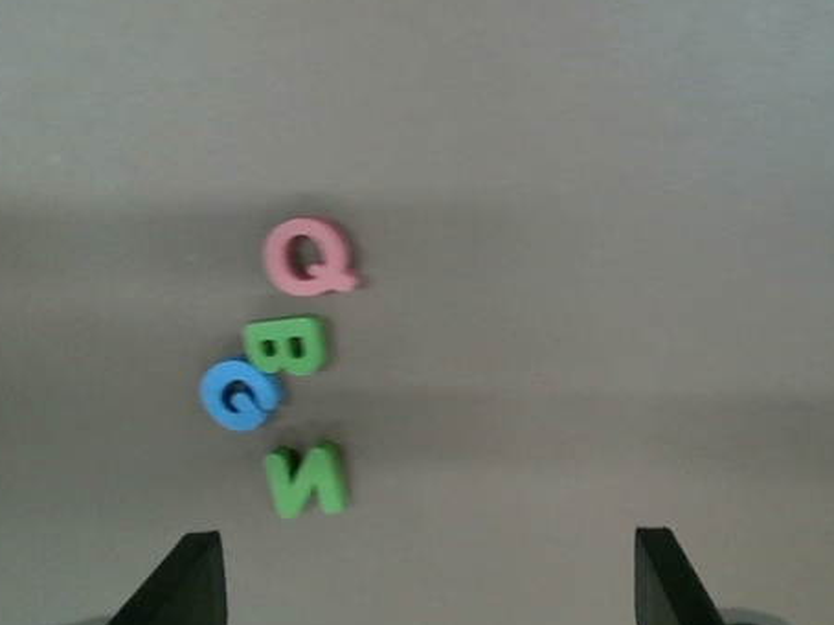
<question>If the gripper moved sideways into the red-pink letter at (331, 274), which side of the gripper, left or right, would lead into the contact, as the camera sees it?</question>
<answer>Left.</answer>
<question>If this photo were flipped upside down, would the red-pink letter at (331, 274) appear below the green letter at (318, 475)?</question>
<answer>Yes.</answer>
